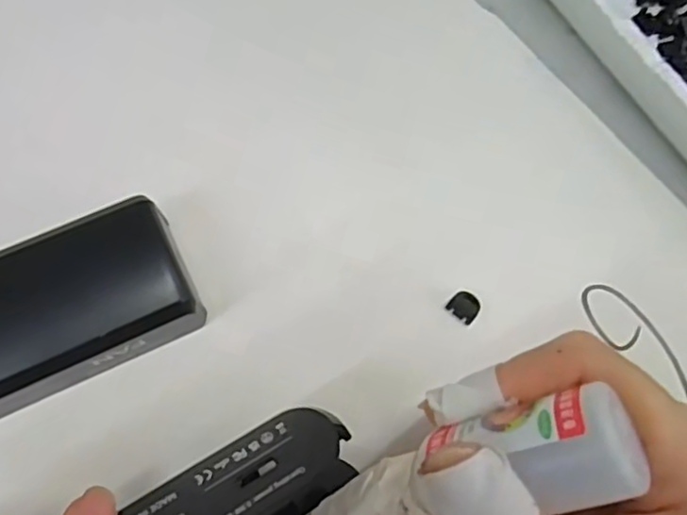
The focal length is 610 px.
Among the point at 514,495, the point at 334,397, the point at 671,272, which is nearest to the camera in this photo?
the point at 514,495

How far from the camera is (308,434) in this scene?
0.517 feet

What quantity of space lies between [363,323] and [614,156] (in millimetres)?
116

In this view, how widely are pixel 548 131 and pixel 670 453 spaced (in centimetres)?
13.8

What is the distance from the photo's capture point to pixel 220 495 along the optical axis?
149 mm

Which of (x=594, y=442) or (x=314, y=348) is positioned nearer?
(x=594, y=442)

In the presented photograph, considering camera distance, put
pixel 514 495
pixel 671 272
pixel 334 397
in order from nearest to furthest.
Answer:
pixel 514 495
pixel 334 397
pixel 671 272

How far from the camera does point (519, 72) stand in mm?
246

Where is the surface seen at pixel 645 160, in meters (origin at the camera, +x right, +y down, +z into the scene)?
(0.116, -0.037, 0.234)

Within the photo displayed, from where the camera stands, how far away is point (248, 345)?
0.666 ft

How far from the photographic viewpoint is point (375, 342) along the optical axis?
20.5 centimetres

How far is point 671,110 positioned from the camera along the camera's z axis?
0.223 meters

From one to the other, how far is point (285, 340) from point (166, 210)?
0.063 m

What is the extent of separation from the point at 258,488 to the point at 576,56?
204 millimetres

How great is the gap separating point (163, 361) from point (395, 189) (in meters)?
0.102

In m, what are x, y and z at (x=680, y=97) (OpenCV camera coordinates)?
(0.122, -0.058, 0.219)

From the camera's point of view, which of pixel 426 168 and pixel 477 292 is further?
pixel 426 168

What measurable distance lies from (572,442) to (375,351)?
3.40 inches

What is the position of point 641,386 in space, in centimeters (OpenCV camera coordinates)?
(6.8, 2.9, 13.9)

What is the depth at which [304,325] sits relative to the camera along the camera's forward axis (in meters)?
0.207

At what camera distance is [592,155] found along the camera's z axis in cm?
23.0

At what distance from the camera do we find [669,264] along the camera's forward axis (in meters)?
0.219
